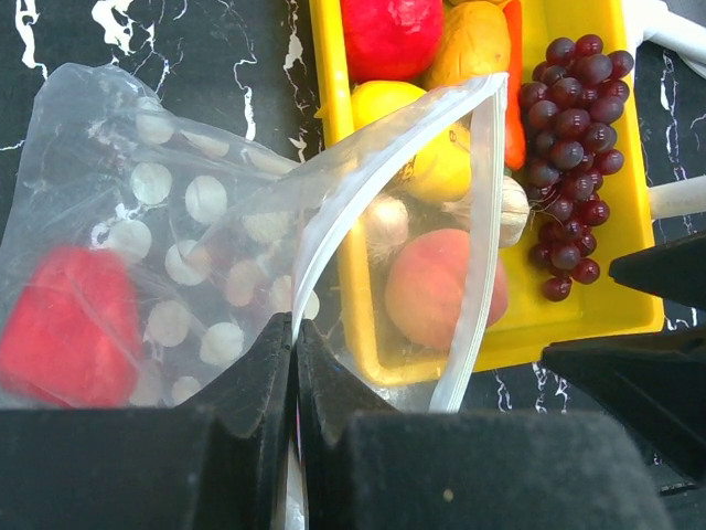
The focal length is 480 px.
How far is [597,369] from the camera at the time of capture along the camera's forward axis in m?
0.230

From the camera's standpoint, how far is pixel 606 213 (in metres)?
0.378

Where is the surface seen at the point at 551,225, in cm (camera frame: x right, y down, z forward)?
(15.6, -3.1, 39.8)

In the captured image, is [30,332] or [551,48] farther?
[551,48]

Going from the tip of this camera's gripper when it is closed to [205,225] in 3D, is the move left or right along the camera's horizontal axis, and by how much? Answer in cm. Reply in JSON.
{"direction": "left", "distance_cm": 7.7}

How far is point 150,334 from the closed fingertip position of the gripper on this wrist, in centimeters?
17.3

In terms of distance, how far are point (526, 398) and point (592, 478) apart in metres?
0.405

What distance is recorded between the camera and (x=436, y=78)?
34.4 cm

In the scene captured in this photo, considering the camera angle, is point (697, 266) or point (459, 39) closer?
point (697, 266)

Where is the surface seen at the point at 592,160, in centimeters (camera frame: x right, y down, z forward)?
(17.6, -7.7, 37.3)

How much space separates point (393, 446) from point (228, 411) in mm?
50

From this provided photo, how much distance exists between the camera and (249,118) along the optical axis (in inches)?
13.18

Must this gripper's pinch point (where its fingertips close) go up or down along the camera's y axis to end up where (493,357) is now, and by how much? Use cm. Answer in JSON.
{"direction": "down", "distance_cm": 4.1}

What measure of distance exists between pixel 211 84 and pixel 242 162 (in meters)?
0.061

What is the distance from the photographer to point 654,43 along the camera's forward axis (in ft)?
1.621

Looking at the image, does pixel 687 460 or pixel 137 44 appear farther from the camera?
pixel 137 44

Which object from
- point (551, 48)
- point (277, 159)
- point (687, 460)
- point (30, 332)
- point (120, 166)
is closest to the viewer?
point (687, 460)

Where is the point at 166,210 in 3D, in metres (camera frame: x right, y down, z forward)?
(-0.122, -0.036, 0.299)

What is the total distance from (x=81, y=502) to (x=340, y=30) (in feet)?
1.029

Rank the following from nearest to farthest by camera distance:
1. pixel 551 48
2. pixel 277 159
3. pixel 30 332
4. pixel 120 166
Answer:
pixel 30 332 < pixel 120 166 < pixel 277 159 < pixel 551 48

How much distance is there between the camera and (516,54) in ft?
1.277

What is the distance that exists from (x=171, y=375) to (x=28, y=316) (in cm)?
9.0

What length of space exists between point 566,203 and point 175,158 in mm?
282

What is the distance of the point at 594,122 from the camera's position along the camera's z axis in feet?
1.204

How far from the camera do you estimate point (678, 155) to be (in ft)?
1.623

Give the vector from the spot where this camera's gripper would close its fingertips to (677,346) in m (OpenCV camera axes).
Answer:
(0.145, 0.013, 0.050)

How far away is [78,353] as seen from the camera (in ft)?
0.862
